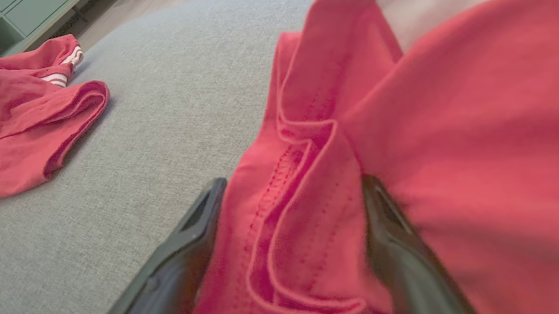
### what depth is pixel column 3, row 246 at
I need it in mm. Roughly is fine.
about 220 millimeters

### what depth is pixel column 459, row 113 at
I need it in mm. Roughly is fine.
about 80 millimeters

### what depth is pixel column 512, row 20 at
I need it in mm. Roughly is fine.
about 73 millimeters

### what depth is pixel column 56, row 272 at
I need it in mm. Roughly is fine.
about 179 millimeters

### what depth is pixel column 104, row 118 at
I need it in mm. Roughly is fine.
about 260 millimeters

### what depth is pixel column 157, row 279 at
I need it in mm. Roughly is fine.
about 71 millimeters

### I need to know if pixel column 54, row 256 is closer than 400 millimeters to the camera. Write 1 for yes and 0 for no.
1

### How distant is pixel column 3, row 246 from pixel column 54, row 256? I need it in mm. Roughly is fine.
about 67 millimeters

